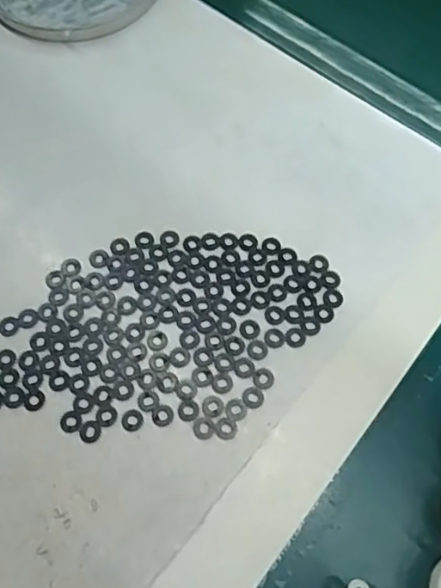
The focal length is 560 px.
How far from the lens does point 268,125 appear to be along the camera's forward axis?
1.133ft

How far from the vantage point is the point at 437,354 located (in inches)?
11.55

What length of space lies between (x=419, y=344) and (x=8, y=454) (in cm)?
21.1

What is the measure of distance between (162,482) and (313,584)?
0.079 metres

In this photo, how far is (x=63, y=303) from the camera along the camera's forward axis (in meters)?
0.299

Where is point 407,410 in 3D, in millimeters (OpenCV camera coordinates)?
(92, 56, 283)

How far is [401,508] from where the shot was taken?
10.64 inches

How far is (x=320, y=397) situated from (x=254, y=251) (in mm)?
86

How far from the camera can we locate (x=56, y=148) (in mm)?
335

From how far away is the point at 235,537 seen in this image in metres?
0.262

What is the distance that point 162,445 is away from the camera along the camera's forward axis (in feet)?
0.904

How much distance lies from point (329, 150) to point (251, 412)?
16.4 centimetres

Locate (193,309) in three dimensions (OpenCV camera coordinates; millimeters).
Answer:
(-14, 7, 299)

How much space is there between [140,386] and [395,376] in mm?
128

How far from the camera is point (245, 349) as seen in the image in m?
0.292

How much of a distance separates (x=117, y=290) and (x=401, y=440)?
16.2cm

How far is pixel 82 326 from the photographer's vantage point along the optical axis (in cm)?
29.5

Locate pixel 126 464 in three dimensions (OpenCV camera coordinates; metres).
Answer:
(-0.044, 0.080, 0.272)
